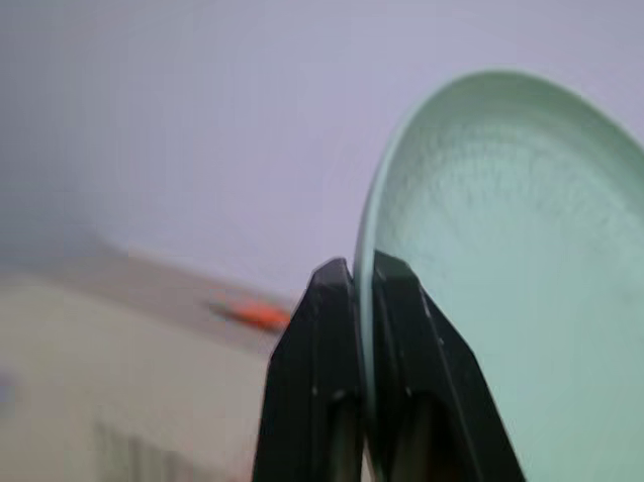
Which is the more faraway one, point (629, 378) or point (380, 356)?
point (629, 378)
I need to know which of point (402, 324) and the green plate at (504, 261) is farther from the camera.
the green plate at (504, 261)
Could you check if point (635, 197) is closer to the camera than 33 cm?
yes
